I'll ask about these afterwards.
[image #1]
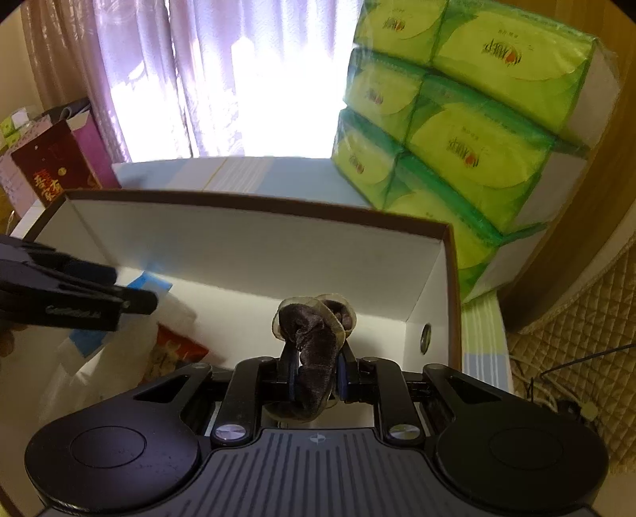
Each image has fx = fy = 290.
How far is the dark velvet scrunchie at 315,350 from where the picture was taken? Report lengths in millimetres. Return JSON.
{"estimate_mm": 118}
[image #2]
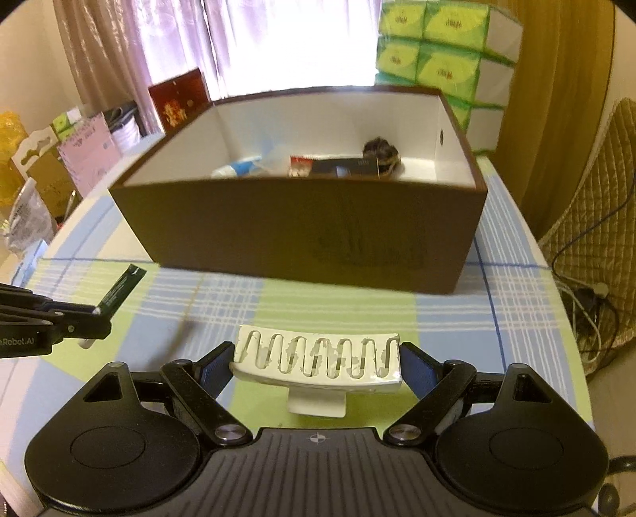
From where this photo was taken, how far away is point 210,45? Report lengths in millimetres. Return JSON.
{"estimate_mm": 1044}
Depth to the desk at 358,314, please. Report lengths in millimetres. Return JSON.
{"estimate_mm": 258}
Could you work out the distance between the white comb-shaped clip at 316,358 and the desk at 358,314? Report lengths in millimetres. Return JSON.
{"estimate_mm": 140}
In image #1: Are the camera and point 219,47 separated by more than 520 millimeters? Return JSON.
{"estimate": true}
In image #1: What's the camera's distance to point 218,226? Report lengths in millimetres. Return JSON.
{"estimate_mm": 200}
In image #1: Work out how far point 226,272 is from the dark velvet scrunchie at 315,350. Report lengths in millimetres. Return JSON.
{"estimate_mm": 153}
